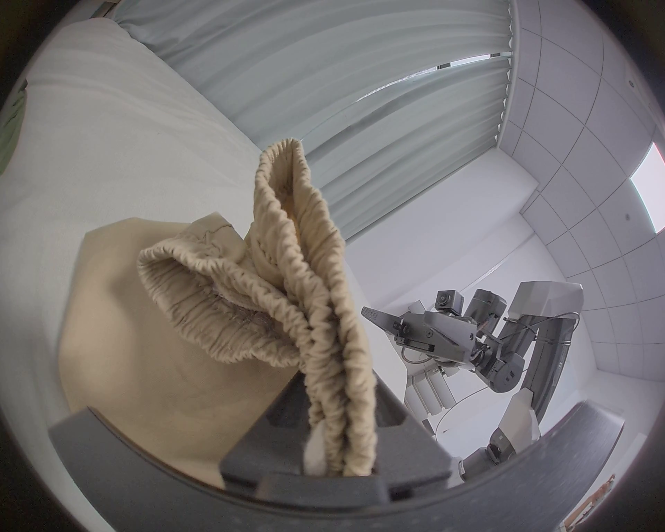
For the spot at pixel (448, 263) and the spot at pixel (191, 200), how much farther from the camera is the first?
196 cm
How far away from the viewer does the spot at pixel (489, 213) sit?
169 cm
Under 300 cm from the camera, the spot at pixel (389, 260)?
yes
Find the real distance, not the image one, between the spot at pixel (448, 263) and the spot at pixel (384, 179).
148 cm
Checking: how far is the spot at pixel (413, 212) from my camera right now?
198 cm
Which is at less depth: the spot at pixel (384, 179) or the spot at pixel (492, 258)?
the spot at pixel (384, 179)
Checking: how far is the spot at pixel (191, 200) from the spot at pixel (413, 212)?
218 cm
